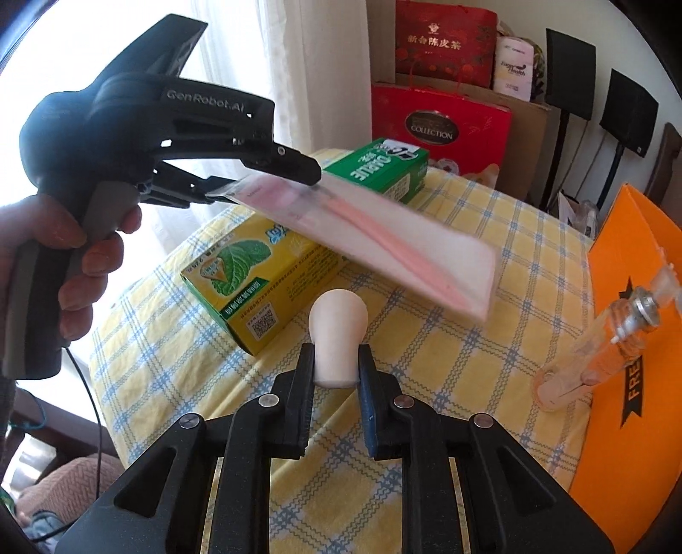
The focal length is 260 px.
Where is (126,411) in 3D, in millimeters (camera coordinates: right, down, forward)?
(-143, 88, 121)

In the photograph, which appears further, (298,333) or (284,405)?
(298,333)

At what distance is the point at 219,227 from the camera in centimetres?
24.6

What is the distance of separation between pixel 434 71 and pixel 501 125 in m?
0.202

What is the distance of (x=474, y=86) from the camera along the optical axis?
394 millimetres

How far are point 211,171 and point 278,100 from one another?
179mm

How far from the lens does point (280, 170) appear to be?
141 millimetres

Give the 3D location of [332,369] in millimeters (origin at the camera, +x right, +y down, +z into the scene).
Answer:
(-1, 35, 103)

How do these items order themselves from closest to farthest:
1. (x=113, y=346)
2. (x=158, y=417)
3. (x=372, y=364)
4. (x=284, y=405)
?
(x=284, y=405) < (x=372, y=364) < (x=158, y=417) < (x=113, y=346)

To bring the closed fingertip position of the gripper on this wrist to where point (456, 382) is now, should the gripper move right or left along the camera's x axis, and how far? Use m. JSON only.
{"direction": "right", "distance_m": 0.067}

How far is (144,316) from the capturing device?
0.179 m

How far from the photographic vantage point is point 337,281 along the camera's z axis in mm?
181

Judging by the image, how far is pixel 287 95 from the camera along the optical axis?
0.276m

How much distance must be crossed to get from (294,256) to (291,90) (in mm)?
272

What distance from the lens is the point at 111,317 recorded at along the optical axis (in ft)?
0.602

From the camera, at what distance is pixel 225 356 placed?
150 mm

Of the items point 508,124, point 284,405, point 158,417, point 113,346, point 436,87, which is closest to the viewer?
point 284,405

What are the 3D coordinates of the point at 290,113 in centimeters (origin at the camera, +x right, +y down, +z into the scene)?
(-5.9, -22.9, 29.6)

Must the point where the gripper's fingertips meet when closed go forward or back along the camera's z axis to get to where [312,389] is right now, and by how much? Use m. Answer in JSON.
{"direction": "back", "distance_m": 0.038}

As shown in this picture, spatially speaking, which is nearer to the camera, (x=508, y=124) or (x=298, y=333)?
(x=298, y=333)

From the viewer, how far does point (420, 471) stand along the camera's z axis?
0.159ft

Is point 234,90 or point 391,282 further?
point 391,282

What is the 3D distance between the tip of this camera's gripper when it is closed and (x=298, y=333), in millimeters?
36

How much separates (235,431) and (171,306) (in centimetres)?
16.2

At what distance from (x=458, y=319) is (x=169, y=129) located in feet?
0.618

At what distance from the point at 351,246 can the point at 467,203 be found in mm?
169

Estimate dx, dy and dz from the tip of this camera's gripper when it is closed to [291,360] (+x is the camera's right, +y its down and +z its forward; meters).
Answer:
(-0.026, 0.008, 0.017)
